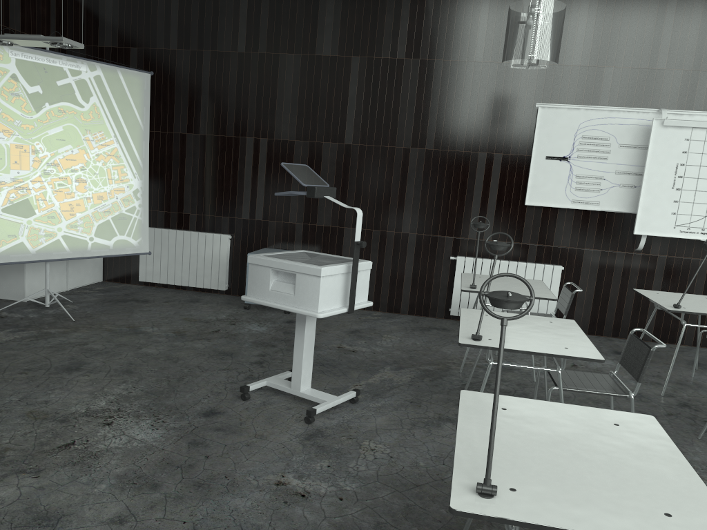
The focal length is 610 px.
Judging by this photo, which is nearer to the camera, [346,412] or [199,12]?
[346,412]

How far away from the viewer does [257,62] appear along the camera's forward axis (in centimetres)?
650

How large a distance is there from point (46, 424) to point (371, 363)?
233cm

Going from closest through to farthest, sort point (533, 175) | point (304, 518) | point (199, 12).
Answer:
point (304, 518), point (533, 175), point (199, 12)

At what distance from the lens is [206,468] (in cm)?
296

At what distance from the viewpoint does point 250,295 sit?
368 cm

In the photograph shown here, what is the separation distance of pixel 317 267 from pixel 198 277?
149 inches

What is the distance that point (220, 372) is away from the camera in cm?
432

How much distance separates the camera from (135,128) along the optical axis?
5.97 metres

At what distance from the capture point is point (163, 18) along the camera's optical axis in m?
6.63

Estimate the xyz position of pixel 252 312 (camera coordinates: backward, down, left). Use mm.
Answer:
(-6152, 482, 1016)

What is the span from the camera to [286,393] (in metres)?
4.02

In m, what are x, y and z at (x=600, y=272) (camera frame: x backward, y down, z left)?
(-6.13, 0.08, -2.47)

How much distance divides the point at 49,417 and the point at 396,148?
4.17m

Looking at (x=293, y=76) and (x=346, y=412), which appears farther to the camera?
(x=293, y=76)

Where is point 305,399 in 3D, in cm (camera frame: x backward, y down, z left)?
(-393, 86, 31)

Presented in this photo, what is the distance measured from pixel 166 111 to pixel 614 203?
189 inches

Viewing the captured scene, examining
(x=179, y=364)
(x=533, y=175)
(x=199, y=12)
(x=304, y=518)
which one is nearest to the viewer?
(x=304, y=518)

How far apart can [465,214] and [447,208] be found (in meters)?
0.19

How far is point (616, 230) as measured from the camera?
238 inches

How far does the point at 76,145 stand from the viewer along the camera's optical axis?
18.0ft

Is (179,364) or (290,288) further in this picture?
(179,364)

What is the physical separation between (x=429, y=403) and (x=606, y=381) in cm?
113
